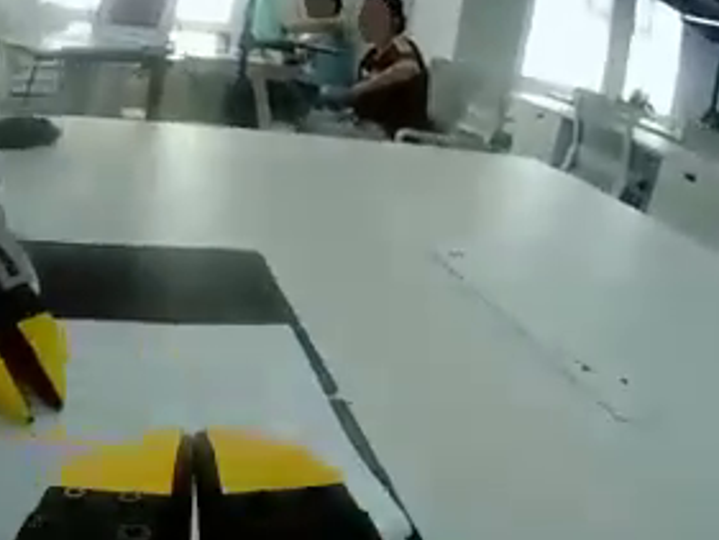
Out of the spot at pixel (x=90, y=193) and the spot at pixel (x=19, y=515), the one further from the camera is the spot at pixel (x=90, y=193).
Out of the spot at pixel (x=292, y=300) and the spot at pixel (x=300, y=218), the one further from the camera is the spot at pixel (x=300, y=218).
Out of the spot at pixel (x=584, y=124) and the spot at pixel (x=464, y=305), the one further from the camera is the spot at pixel (x=584, y=124).
